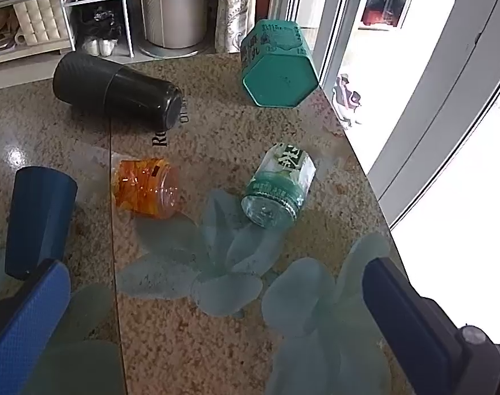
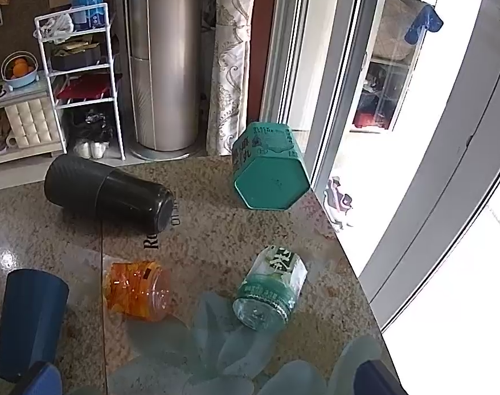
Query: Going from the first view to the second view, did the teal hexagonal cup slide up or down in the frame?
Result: down
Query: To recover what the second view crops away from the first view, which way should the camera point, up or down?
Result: down
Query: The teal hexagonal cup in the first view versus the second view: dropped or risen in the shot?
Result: risen
